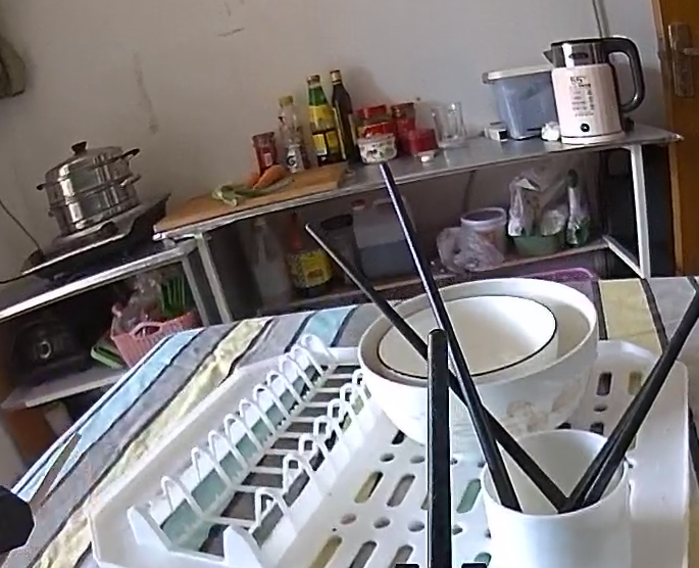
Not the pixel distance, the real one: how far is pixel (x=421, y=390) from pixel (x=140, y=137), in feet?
5.5 ft

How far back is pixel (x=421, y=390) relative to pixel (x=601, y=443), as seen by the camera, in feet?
0.2 ft

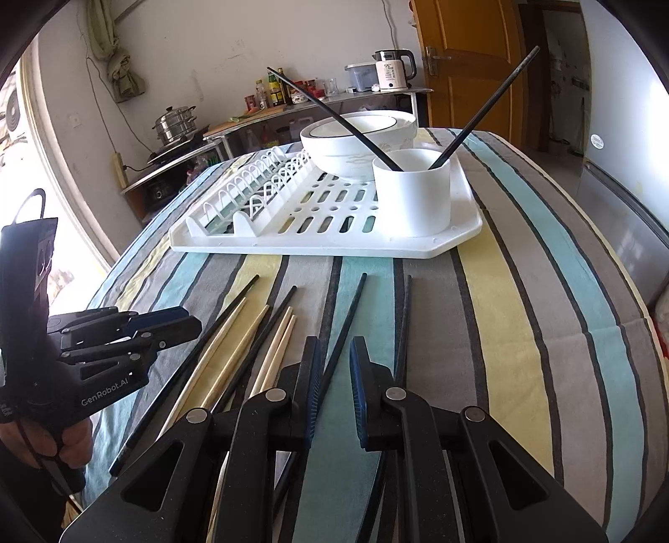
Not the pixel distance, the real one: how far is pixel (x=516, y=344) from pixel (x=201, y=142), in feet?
4.9 ft

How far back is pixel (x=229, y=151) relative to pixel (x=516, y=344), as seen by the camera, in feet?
3.3 ft

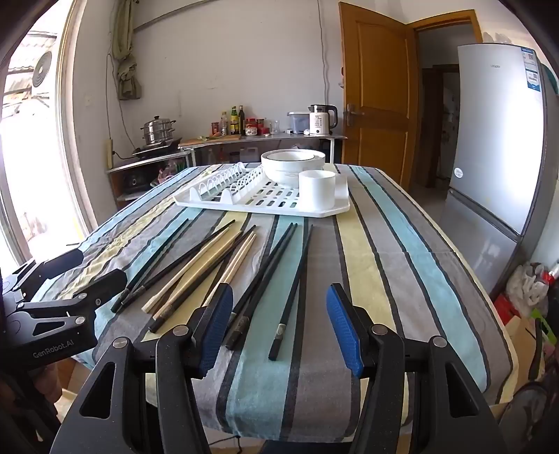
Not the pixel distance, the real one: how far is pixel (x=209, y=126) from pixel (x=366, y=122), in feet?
4.3 ft

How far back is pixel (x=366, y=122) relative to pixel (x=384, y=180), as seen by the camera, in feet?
2.8 ft

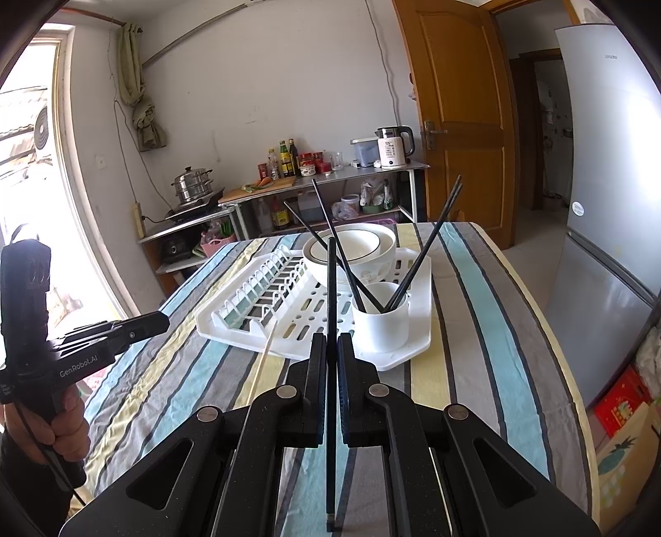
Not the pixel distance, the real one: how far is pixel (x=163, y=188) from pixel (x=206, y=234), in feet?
2.3 ft

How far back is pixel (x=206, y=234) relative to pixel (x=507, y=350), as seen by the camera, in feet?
3.8 ft

